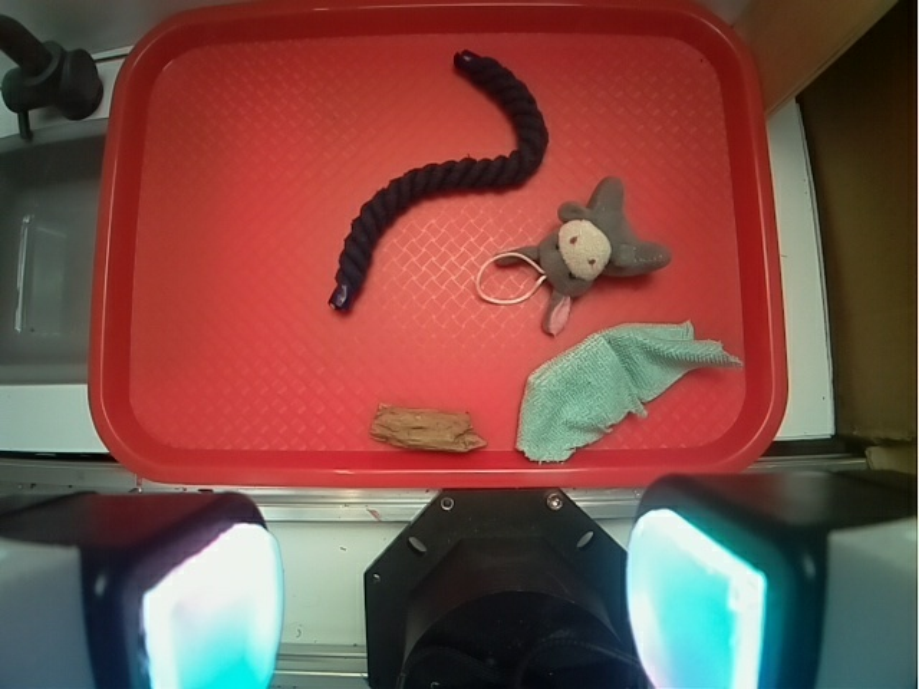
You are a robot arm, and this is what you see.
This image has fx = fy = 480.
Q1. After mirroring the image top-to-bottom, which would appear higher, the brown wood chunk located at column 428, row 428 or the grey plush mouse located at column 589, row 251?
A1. the brown wood chunk

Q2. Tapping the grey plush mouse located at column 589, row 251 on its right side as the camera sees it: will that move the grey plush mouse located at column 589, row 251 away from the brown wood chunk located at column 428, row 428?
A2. no

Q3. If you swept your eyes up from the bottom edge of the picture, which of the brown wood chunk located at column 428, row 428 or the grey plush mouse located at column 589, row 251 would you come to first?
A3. the brown wood chunk

